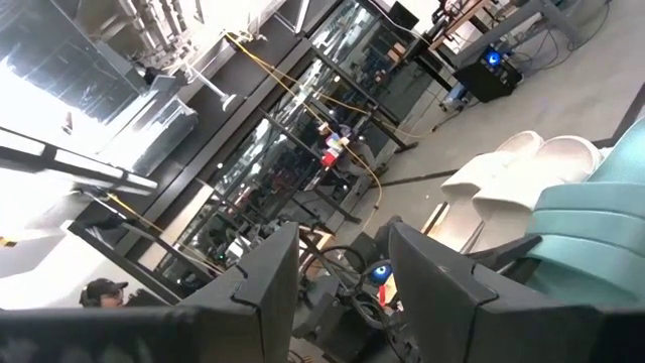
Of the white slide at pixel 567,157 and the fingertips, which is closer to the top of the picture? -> the white slide at pixel 567,157
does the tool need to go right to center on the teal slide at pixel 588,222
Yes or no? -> yes
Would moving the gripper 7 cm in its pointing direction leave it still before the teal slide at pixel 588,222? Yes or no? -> yes
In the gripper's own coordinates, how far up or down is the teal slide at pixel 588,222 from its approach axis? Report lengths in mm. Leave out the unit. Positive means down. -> 61
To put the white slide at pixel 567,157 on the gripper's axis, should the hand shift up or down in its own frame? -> down
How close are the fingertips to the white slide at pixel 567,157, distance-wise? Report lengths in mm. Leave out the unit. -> 370
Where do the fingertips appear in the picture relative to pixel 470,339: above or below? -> above
